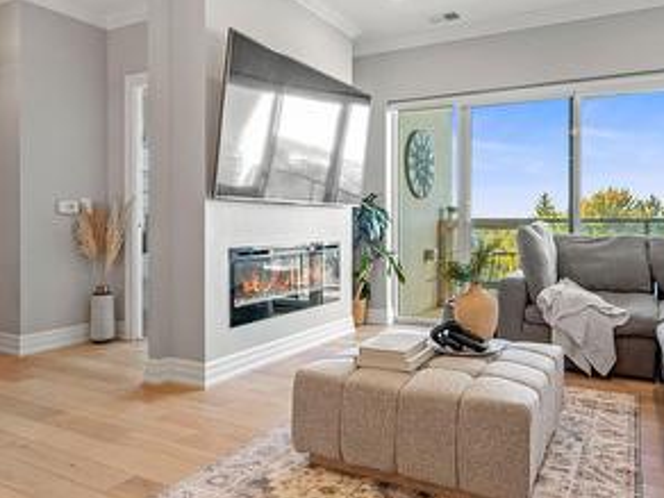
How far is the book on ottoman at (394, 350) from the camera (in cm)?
202.3
